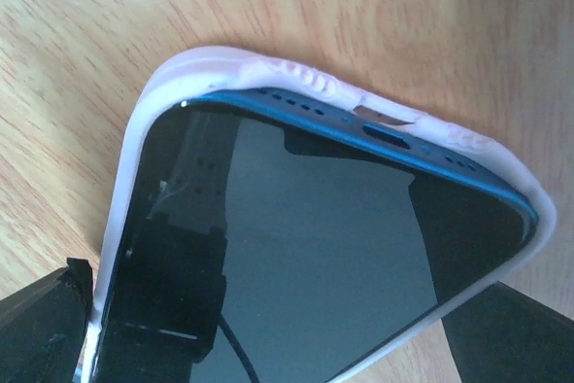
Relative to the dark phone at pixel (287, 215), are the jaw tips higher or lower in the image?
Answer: lower
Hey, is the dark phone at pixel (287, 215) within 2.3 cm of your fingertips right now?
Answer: no
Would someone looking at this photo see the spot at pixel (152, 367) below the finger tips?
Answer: yes
